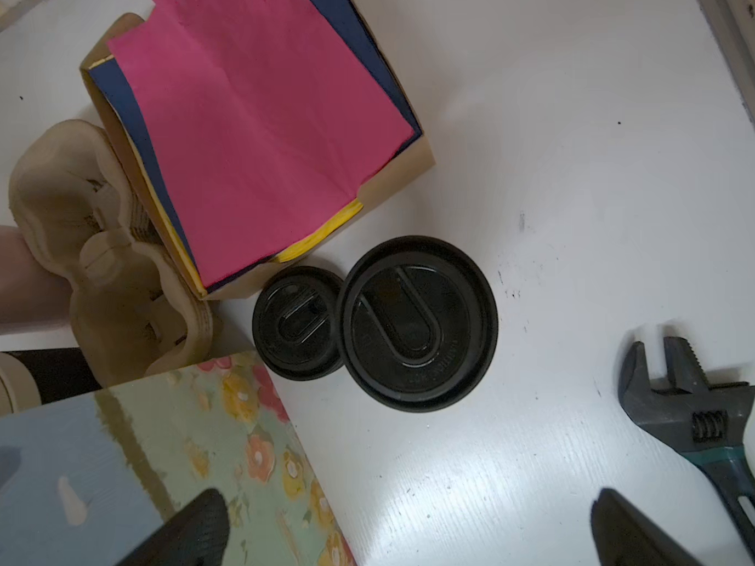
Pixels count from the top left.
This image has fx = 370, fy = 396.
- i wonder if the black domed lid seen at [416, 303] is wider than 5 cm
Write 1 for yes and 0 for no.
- 1
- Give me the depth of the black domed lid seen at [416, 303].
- 18.9 cm.
